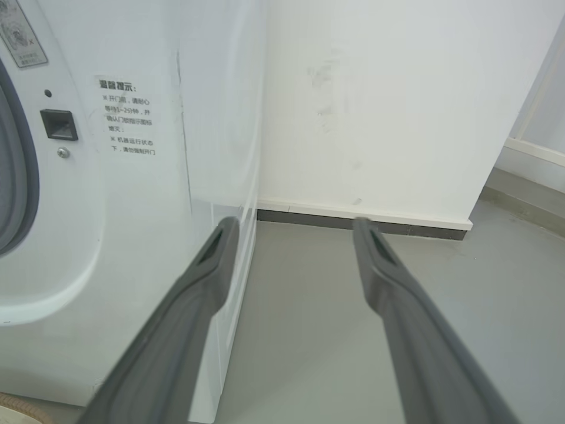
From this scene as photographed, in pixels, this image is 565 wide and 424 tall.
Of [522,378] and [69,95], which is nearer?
[69,95]

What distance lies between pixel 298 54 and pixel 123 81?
0.633m

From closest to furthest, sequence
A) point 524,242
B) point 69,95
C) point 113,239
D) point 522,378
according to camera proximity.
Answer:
point 69,95 → point 113,239 → point 522,378 → point 524,242

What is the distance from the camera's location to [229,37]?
0.953 feet

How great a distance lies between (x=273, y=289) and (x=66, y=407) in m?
0.442

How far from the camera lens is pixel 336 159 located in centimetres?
84.5

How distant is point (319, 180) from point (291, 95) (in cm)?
26.2

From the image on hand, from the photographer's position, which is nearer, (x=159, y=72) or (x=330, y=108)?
(x=159, y=72)

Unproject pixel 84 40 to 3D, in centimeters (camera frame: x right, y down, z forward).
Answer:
(-11.6, -10.1, 16.8)

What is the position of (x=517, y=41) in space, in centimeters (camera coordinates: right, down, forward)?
(57.0, -41.5, 65.7)

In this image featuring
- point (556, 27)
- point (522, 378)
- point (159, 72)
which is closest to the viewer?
point (159, 72)

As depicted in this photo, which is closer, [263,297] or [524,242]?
[263,297]

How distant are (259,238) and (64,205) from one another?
661 mm

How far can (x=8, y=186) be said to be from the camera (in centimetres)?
24.8

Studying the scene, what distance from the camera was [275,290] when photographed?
731mm

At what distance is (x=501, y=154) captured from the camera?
4.270 ft

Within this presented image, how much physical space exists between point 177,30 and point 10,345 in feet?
1.440

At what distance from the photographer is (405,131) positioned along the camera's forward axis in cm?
78.9

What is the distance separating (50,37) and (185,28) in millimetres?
91

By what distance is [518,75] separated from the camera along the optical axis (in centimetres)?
69.7

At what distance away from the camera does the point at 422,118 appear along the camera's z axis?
0.768 meters

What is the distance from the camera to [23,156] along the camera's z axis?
23.4 cm

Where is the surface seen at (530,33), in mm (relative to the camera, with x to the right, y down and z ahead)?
(597, -430, 645)
